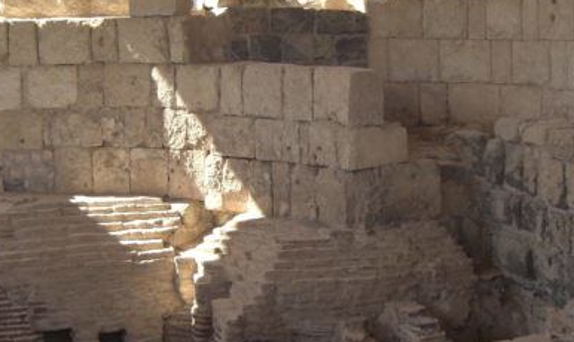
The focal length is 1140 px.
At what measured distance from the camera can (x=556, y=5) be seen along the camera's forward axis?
10027 mm

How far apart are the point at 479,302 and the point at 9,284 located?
158 inches

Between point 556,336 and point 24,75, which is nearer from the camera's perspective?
point 556,336

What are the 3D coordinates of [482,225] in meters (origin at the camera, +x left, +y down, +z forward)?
(-1.71, 0.47, 9.95)

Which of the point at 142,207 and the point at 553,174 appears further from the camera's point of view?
the point at 142,207

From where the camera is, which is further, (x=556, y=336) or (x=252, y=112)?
(x=252, y=112)

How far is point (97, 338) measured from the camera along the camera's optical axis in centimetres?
996

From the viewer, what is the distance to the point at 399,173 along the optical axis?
962 cm

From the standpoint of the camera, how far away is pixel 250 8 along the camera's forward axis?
11613mm

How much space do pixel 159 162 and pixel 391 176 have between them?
2354 mm

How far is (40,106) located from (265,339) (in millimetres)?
3179

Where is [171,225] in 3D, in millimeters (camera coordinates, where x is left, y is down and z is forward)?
(1037, 489, 10276)

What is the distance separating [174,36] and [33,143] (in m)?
1.65

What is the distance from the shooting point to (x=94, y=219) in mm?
10145

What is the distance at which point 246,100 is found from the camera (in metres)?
10.1

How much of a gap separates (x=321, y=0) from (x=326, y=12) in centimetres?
110

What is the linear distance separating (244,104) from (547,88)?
274cm

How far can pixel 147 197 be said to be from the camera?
34.7 ft

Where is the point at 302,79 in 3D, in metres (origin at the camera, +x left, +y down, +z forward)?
(-0.13, -0.77, 9.59)

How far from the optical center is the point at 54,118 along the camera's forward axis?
10.6 meters

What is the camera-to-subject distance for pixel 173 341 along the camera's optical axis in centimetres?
1005
